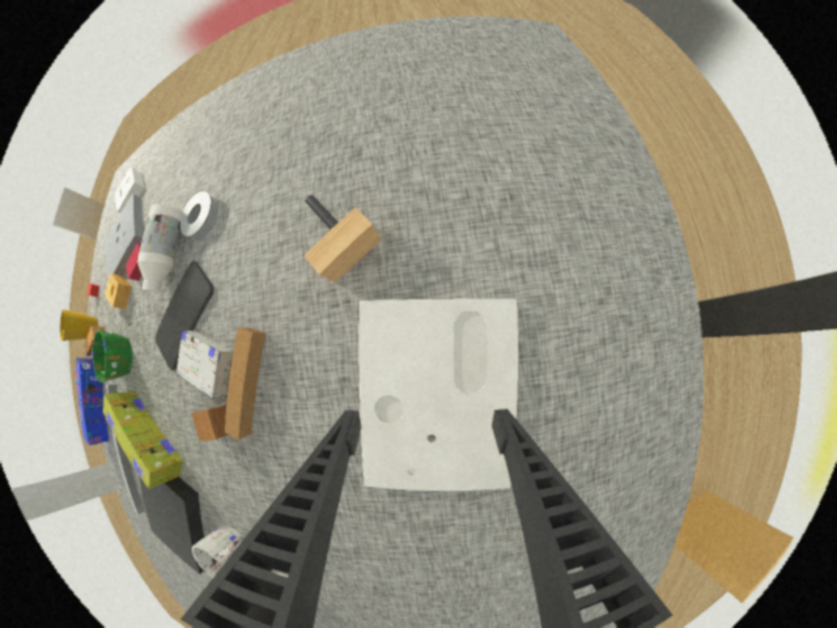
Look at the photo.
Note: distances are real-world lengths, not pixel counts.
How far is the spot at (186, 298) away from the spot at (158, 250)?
82 millimeters
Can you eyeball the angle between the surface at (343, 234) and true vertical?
90 deg
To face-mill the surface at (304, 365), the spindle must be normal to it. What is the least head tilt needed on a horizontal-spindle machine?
90 deg
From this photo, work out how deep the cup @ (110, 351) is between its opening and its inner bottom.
58 millimeters
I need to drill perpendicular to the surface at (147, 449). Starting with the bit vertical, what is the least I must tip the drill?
90 deg
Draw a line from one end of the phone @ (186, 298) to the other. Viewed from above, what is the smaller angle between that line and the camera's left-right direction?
50 deg
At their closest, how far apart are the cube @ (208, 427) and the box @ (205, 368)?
12 millimeters
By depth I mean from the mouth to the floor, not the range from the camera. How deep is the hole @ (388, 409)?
6 millimeters
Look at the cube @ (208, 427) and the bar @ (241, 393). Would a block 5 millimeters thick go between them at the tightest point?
yes
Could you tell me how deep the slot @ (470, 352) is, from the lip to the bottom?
4 millimeters
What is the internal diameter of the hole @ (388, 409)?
26 millimeters
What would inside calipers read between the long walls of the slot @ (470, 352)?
29 millimeters
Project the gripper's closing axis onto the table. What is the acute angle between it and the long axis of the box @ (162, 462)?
31 deg
